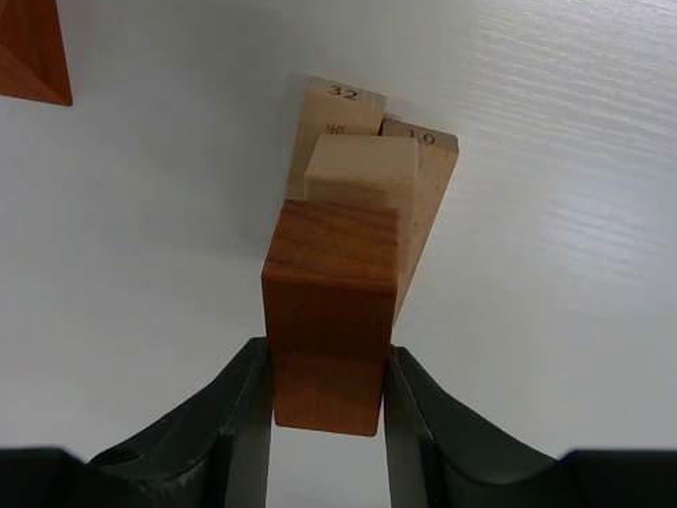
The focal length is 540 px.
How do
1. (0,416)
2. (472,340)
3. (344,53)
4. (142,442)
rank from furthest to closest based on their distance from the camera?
(0,416)
(472,340)
(344,53)
(142,442)

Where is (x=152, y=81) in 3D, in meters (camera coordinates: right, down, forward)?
(-0.061, -0.056, 0.178)

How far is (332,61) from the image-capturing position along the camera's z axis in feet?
0.548

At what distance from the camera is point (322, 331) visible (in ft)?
0.409

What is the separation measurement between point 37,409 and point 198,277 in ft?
0.490

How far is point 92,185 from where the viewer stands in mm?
204

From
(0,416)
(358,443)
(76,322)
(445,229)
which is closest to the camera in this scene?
(445,229)

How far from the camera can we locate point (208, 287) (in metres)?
0.226

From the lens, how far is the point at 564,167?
0.578 feet

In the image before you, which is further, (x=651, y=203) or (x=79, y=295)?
(x=79, y=295)

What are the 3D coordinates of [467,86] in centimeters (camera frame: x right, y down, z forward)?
(3.9, -5.1, 16.6)

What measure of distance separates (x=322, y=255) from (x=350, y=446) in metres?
0.183

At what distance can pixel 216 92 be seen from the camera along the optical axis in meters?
0.178

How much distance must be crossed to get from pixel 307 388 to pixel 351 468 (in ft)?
0.550

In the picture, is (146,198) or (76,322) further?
(76,322)

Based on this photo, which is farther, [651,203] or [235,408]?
[651,203]

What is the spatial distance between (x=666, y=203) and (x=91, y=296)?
0.750 ft

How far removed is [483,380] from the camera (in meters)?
0.235

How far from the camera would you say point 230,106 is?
0.180 metres

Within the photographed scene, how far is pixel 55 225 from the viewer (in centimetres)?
21.7

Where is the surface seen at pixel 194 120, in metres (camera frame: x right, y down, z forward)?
(-0.049, -0.045, 0.184)

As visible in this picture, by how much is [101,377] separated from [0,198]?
10.2 cm

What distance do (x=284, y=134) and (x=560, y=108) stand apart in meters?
0.088
